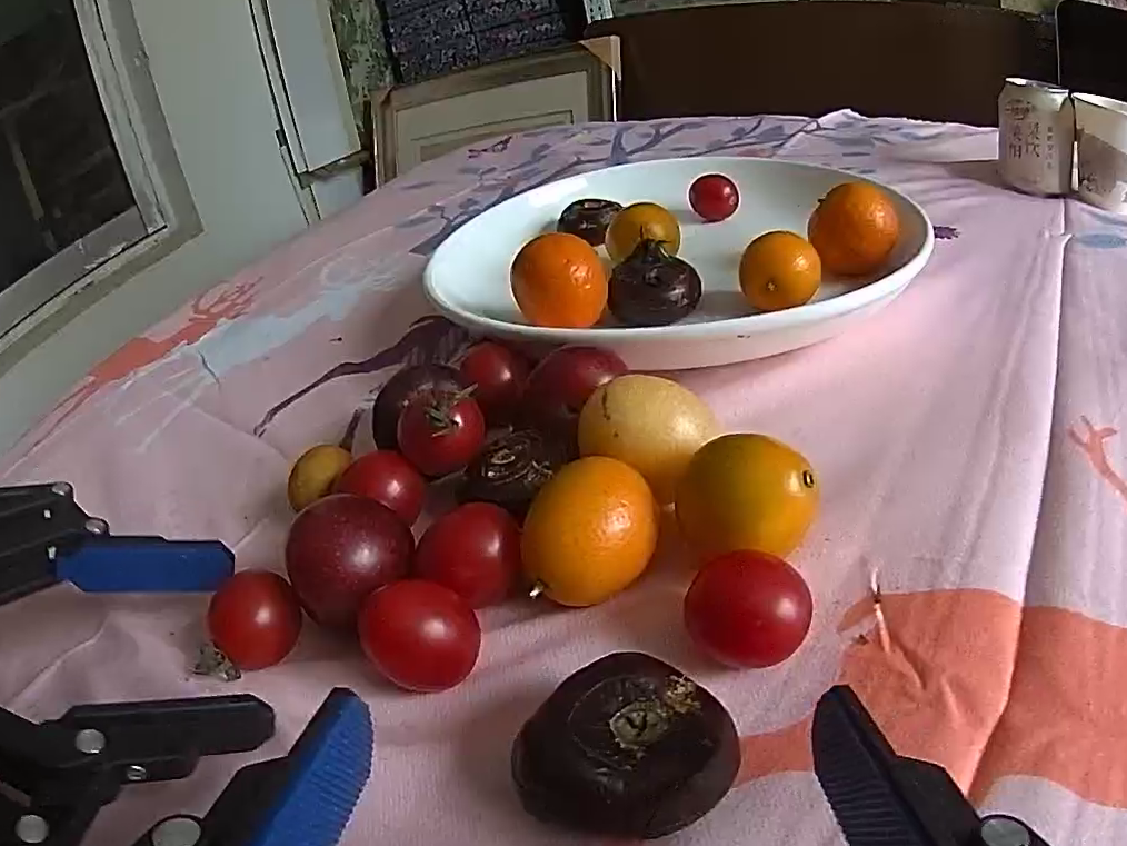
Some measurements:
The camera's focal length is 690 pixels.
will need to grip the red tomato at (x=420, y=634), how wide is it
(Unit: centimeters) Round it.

3 cm

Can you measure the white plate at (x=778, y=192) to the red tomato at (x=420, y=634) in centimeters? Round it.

36 cm

